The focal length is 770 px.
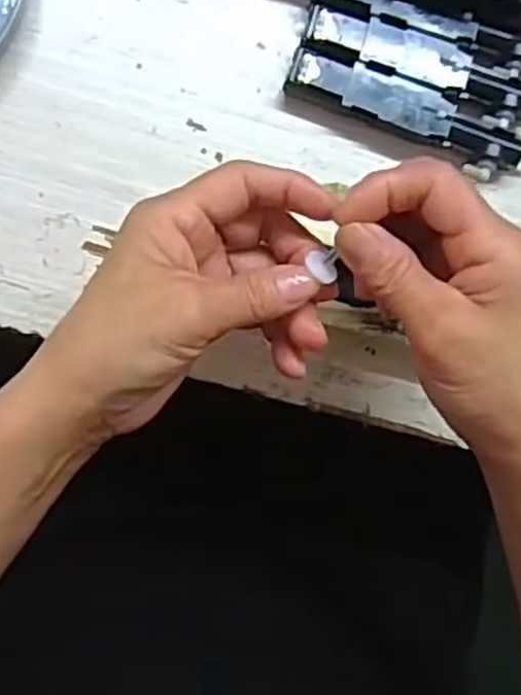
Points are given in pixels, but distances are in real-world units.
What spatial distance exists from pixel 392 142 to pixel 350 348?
104 millimetres

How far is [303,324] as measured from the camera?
0.292m

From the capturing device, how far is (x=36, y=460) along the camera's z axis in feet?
0.906

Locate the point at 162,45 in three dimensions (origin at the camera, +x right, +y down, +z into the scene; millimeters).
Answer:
(-48, -148, 366)

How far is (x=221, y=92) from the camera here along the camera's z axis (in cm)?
36.9

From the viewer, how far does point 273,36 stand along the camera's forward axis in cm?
37.2

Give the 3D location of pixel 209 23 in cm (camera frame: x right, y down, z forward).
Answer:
(-2.5, -16.0, 36.9)

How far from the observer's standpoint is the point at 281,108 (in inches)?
14.69

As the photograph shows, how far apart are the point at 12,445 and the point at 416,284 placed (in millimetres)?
150

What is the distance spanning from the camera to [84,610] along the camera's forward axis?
0.368 metres

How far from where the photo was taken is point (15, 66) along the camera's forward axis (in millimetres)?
357

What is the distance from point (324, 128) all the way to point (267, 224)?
102 mm

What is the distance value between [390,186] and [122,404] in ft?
0.399

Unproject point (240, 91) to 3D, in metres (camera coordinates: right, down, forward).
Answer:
(-0.010, -0.126, 0.370)

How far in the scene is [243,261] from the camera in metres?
0.307

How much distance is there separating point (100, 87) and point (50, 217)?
0.068m

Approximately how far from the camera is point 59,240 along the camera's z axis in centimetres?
35.7
